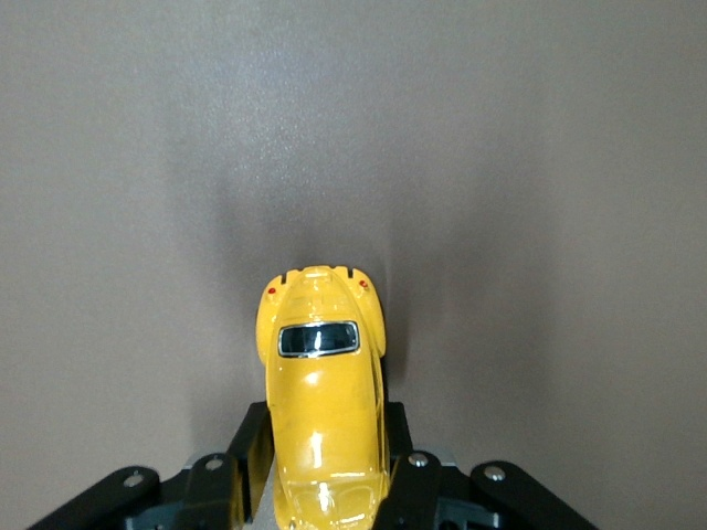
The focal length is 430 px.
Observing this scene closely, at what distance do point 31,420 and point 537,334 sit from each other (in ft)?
0.688

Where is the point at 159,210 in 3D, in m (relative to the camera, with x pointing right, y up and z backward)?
(-0.076, 0.022, -0.164)

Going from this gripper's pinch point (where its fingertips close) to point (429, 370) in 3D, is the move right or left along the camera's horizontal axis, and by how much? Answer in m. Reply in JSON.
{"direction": "right", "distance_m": 0.041}

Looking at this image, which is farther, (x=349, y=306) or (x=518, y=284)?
(x=518, y=284)

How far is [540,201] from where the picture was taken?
169 millimetres

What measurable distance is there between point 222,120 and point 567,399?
7.10 inches

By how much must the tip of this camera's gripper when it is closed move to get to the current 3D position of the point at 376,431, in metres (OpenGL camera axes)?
(0.017, 0.007, 0.027)

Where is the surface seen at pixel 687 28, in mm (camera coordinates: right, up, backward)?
(127, 92, -163)

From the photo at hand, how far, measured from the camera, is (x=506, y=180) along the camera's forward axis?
168 mm

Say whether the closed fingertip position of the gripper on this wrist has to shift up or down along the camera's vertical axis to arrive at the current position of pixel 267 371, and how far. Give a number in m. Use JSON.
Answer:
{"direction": "up", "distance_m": 0.025}

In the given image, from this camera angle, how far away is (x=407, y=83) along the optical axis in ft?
0.530

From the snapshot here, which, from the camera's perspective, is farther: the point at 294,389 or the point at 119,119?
the point at 119,119

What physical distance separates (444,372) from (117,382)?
13.3 centimetres

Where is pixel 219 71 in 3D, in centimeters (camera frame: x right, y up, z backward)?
(-5.1, 7.3, -15.8)

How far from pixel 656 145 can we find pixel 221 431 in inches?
8.29

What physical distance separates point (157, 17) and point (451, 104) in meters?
0.113

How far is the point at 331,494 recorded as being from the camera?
13.1 cm

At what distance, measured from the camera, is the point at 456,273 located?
0.563 feet

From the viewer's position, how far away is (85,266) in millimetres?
165

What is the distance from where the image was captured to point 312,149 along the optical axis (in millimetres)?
163

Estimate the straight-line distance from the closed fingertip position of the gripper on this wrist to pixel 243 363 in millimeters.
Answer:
41

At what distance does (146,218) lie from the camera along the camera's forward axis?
0.538 ft

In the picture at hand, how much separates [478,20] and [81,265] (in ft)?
0.588

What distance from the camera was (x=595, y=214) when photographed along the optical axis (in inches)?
6.73

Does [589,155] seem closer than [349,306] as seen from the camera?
No
